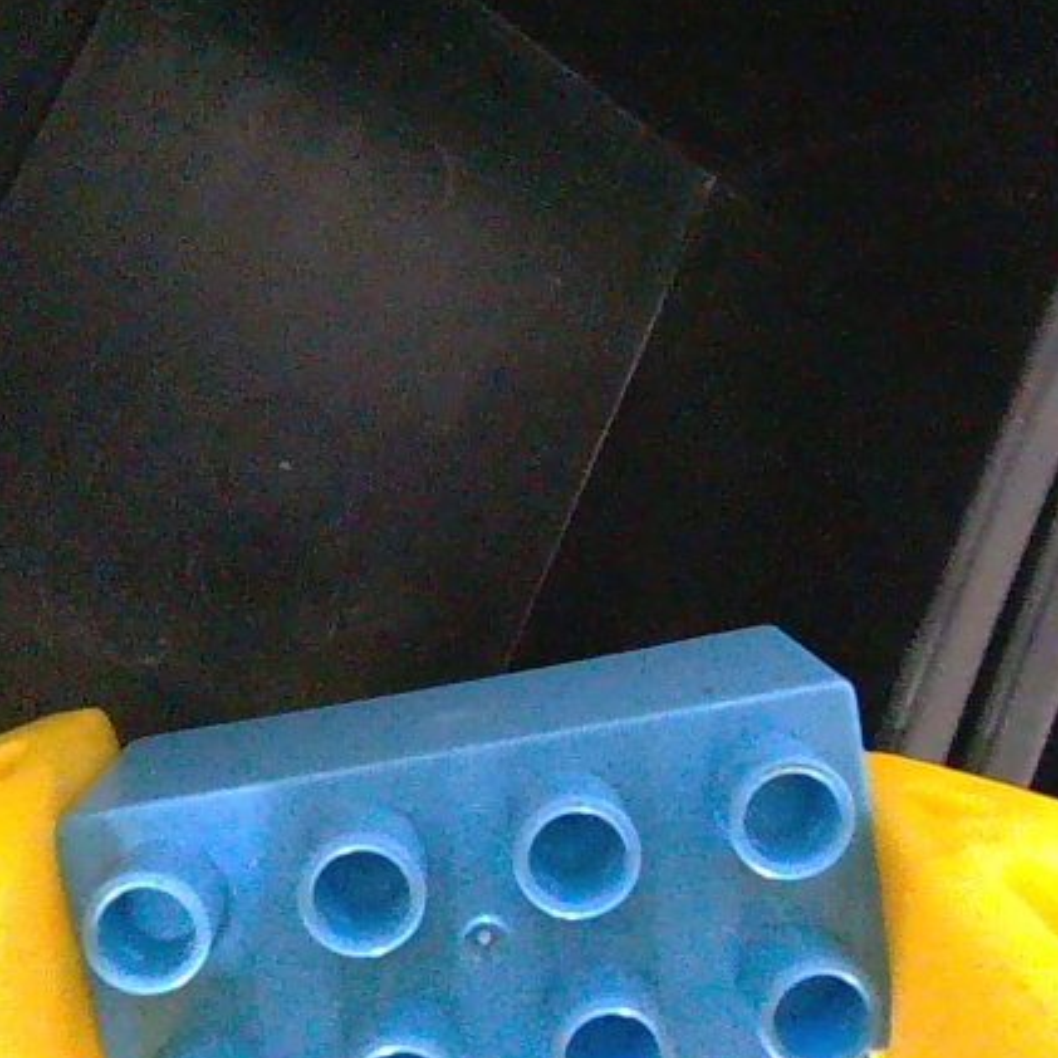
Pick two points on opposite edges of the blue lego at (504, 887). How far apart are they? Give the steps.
True size ~ 6.1 cm
Opposite edges: (81, 941), (871, 842)
Size in pixels = sqrt((871 - 81)**2 + (941 - 842)**2) = 796 px
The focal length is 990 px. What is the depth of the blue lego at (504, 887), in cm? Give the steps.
Distance = focal length * true size / size in pixels = 990 * 6.1 / 796 = 7.6 cm
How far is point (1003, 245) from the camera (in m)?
0.11
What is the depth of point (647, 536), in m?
0.15
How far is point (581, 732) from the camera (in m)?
0.08
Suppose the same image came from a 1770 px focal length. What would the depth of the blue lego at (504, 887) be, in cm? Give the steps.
Distance = focal length * true size / size in pixels = 1770 * 6.1 / 796 = 13.6 cm
